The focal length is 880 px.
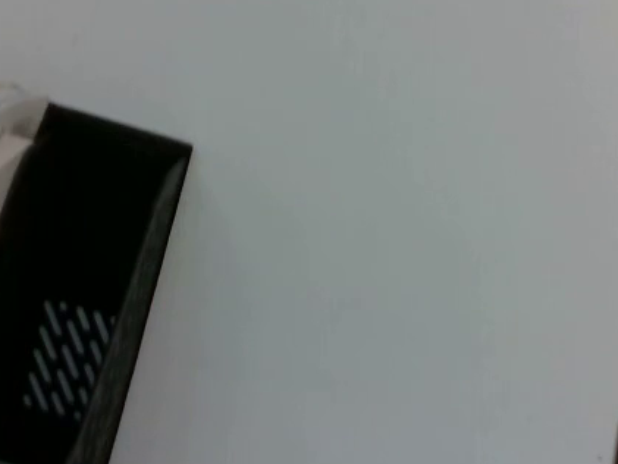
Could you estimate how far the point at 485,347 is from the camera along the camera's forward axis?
0.550 meters

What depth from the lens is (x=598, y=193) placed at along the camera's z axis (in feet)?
1.701

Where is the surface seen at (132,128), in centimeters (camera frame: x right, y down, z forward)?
(-10.3, -6.1, 52.2)

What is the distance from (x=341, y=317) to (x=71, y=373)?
176 millimetres

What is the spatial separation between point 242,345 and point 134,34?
0.201 metres

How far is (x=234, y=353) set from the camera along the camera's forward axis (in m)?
0.564

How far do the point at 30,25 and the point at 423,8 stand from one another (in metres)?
0.225

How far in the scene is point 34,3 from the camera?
0.511 metres

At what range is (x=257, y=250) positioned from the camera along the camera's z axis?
1.787 ft

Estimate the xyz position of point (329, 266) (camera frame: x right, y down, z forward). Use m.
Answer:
(0.013, 0.021, 0.543)

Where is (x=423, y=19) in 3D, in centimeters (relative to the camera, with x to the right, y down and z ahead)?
(6.4, -12.0, 49.8)

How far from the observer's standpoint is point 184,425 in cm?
57.9

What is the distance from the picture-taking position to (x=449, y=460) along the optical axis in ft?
1.883

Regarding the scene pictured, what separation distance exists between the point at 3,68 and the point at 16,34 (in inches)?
0.85

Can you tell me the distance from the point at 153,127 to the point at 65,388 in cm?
18.0

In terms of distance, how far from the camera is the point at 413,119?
51.4 centimetres

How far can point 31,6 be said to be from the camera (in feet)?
1.677

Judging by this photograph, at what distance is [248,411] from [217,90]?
0.207 m
